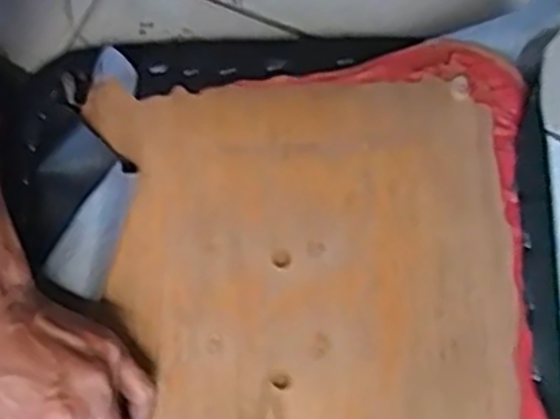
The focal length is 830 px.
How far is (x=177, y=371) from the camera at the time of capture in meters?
0.507

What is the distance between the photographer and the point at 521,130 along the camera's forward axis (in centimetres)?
56.5

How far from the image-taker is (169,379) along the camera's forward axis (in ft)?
1.658

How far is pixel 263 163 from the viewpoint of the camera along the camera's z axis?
547mm

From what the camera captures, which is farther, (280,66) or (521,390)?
(280,66)

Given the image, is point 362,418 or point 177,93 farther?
point 177,93

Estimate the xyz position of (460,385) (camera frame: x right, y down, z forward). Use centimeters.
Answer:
(10.7, 10.7, 51.6)

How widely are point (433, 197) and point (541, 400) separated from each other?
139 millimetres

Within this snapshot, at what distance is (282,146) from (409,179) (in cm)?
8.4

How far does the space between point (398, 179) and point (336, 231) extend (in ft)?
0.176

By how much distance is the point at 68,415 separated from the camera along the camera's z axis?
41.9 cm

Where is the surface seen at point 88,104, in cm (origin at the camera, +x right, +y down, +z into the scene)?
(-12.9, -7.1, 54.7)

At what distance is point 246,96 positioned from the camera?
1.845ft

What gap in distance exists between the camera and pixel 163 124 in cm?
54.8

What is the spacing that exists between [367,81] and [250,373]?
0.690ft

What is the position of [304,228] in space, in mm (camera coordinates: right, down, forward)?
(14, 12, 534)

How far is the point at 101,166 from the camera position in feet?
1.755

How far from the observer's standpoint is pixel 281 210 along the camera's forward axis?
0.536 m

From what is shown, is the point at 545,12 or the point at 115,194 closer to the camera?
the point at 115,194

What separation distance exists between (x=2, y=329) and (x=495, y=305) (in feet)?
0.985

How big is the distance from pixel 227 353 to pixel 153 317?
5.2cm
